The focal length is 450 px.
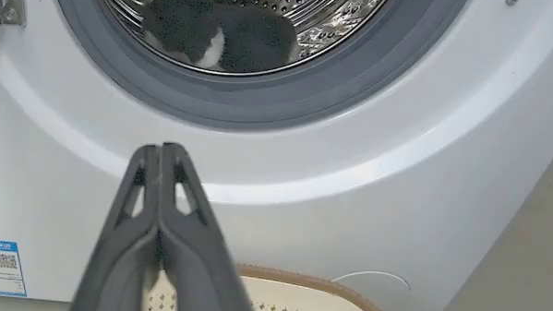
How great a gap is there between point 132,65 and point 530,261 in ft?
2.511

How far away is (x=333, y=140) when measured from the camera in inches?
18.83

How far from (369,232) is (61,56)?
0.372 m

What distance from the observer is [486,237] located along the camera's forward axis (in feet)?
1.860

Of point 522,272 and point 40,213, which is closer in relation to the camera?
point 40,213

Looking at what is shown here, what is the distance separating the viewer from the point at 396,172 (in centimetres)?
48.9

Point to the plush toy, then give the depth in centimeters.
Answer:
(219, 39), 53.6 centimeters

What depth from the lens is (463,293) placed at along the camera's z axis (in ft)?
2.550

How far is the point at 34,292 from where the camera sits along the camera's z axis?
0.529m

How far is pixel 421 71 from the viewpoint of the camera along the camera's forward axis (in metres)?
0.452

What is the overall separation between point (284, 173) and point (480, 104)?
18.6 cm

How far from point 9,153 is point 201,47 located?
0.241 metres

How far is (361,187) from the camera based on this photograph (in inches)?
19.42

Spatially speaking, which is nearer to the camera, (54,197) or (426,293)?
(54,197)

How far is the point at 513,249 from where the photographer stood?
2.905 feet

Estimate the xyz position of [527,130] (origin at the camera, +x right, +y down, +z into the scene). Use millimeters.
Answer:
(226, -24, 483)

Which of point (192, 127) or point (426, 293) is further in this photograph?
point (426, 293)

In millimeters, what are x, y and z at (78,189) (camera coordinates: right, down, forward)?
(-205, 36, 447)
